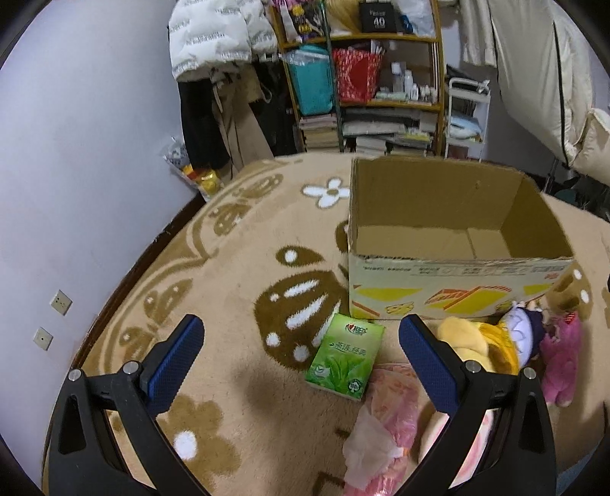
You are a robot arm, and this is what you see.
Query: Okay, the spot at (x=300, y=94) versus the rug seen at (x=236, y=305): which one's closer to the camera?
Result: rug seen at (x=236, y=305)
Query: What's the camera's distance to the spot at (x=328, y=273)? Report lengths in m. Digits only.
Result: 0.285
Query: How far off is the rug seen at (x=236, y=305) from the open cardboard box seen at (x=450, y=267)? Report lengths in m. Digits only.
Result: 0.234
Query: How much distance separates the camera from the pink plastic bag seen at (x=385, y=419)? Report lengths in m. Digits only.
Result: 0.149
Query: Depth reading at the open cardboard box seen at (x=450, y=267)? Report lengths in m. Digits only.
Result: 0.147
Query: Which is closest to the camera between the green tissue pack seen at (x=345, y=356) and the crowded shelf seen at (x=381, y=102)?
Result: green tissue pack
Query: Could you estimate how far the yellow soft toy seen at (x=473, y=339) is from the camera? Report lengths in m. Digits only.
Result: 0.141
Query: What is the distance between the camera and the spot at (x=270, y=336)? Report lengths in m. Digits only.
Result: 0.242
